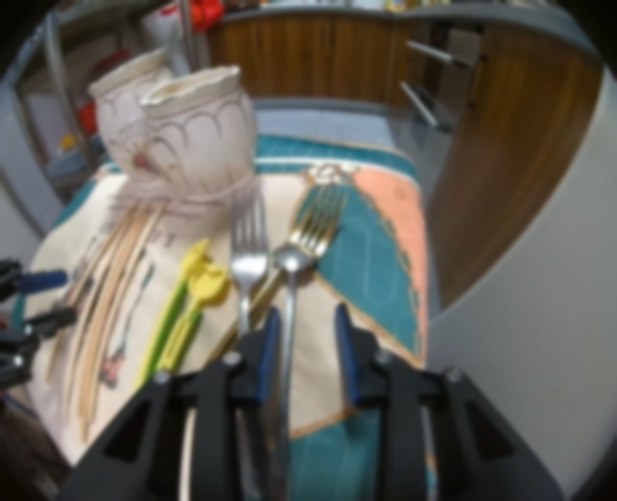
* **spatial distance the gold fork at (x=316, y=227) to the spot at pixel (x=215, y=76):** 15.6 cm.
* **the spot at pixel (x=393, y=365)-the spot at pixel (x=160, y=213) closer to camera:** The spot at pixel (x=393, y=365).
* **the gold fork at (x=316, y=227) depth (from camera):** 16.3 cm.
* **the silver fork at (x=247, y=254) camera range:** 14.5 cm.
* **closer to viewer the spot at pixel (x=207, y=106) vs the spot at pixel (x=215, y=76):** The spot at pixel (x=207, y=106).
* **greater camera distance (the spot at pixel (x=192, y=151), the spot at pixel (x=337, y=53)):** The spot at pixel (x=337, y=53).
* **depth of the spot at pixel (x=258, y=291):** 13.5 cm.
